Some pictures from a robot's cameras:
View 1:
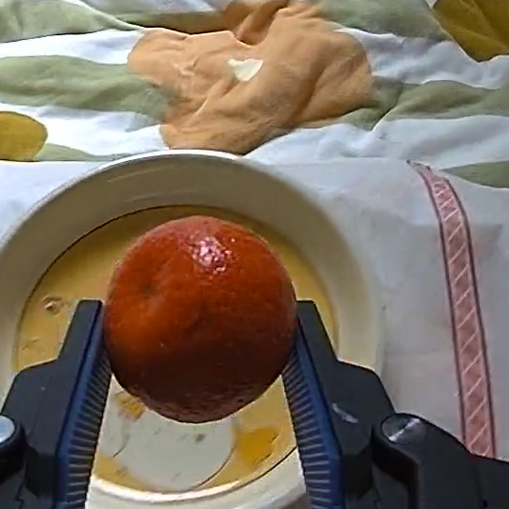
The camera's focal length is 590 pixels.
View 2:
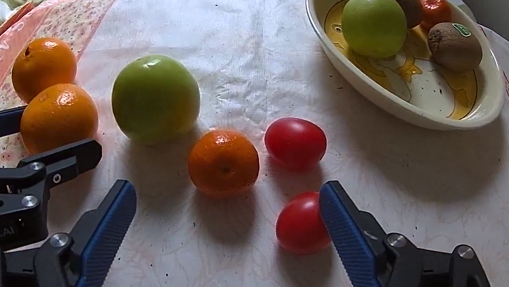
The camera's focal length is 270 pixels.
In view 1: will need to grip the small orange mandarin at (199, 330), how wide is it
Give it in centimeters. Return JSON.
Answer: {"value_cm": 3.5}
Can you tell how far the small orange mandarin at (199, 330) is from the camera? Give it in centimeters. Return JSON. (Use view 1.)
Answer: {"value_cm": 9.5}
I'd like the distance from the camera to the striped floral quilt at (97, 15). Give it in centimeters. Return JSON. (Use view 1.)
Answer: {"value_cm": 75.5}
